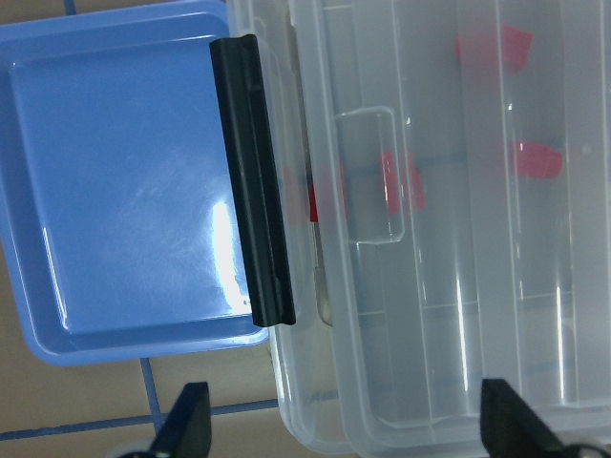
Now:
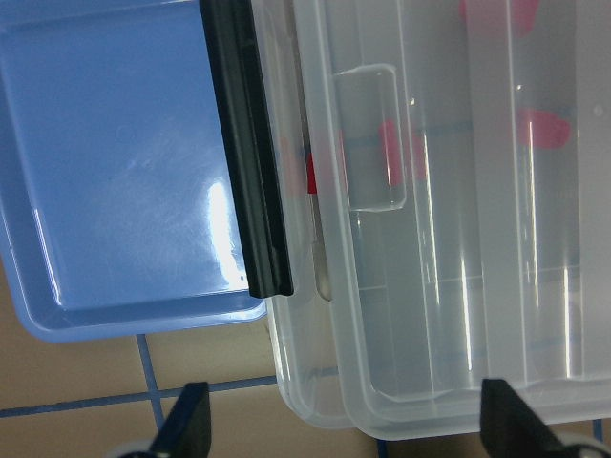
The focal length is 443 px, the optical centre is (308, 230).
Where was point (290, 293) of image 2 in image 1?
[292, 322]
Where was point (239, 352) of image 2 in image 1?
[240, 376]
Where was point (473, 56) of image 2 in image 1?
[466, 92]
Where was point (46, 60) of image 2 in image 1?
[60, 93]
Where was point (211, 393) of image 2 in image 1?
[213, 414]
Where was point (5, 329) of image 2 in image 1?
[11, 352]
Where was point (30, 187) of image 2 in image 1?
[40, 214]
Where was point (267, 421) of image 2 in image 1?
[268, 444]
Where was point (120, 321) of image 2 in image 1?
[125, 344]
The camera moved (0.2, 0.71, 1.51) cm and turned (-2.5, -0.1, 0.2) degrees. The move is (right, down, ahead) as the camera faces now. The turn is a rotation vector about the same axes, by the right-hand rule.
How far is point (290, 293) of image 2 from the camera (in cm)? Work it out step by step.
Same point in image 1: (292, 322)
Lens distortion: small
Without the rotation = (292, 322) rotated by (2.5, 0.1, -0.2) degrees = (293, 302)
Parallax in y = 302 - 293 = 9 px, too small to triangulate
Depth by eye ≈ 26.5 cm
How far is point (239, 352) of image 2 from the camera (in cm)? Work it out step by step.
Same point in image 1: (240, 376)
Lens distortion: small
Without the rotation = (240, 376) rotated by (2.5, 0.1, -0.2) degrees = (242, 355)
Parallax in x = 242 - 239 = 3 px, too small to triangulate
Depth by eye ≈ 47.1 cm
